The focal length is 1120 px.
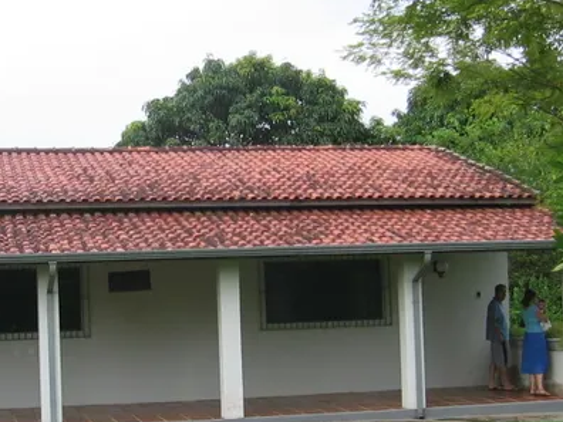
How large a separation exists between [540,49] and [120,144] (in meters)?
27.3

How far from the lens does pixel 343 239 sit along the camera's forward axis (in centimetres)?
1587

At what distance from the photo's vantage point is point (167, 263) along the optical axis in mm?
17933

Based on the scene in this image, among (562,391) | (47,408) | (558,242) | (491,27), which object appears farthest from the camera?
(562,391)

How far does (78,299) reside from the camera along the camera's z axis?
17.6 m

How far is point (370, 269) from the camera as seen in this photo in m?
18.9

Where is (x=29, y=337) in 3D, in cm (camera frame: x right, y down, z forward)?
(-398, 199, 1730)

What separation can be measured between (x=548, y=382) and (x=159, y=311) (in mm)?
6243

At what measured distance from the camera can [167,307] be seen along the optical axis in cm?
1805

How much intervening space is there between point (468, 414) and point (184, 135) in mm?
19003

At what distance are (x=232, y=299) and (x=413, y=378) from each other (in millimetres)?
2825

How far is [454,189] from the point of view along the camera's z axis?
19.2m

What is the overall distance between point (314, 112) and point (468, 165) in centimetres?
1223

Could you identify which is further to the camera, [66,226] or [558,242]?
[66,226]

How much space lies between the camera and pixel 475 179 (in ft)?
65.8

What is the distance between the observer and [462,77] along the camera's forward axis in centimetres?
1016

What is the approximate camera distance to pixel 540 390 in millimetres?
17570

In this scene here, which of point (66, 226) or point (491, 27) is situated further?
point (66, 226)

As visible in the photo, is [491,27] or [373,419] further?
[373,419]

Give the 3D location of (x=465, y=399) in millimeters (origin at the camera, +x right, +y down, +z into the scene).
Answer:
(2791, 2887, 17256)

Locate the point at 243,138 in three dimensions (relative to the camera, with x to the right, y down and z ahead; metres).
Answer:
(-1.12, -2.12, 33.02)

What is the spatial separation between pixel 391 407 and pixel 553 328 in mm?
3314

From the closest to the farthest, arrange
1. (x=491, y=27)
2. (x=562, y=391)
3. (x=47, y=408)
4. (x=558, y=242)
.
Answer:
1. (x=558, y=242)
2. (x=491, y=27)
3. (x=47, y=408)
4. (x=562, y=391)
